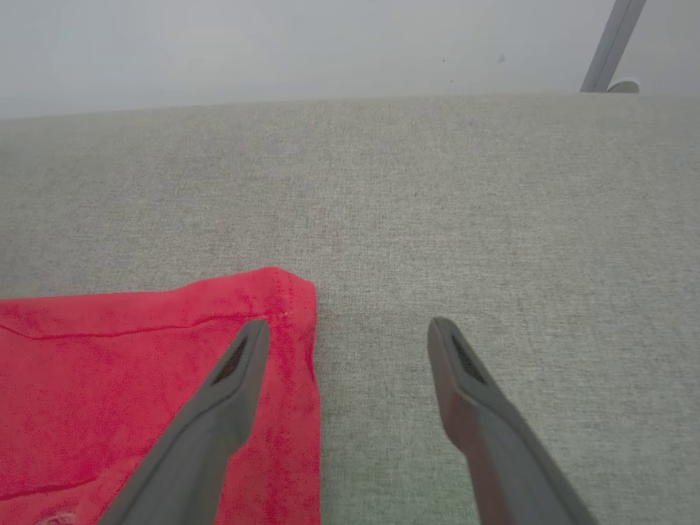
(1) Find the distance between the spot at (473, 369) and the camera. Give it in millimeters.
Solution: About 89 millimeters
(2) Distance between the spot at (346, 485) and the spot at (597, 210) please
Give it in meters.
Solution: About 0.20 meters
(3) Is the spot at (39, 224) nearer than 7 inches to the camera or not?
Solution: No
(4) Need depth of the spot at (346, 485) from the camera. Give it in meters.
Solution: About 0.15 meters
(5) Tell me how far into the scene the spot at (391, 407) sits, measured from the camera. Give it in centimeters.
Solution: About 16 centimeters
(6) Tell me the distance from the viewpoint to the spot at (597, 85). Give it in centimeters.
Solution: About 48 centimeters
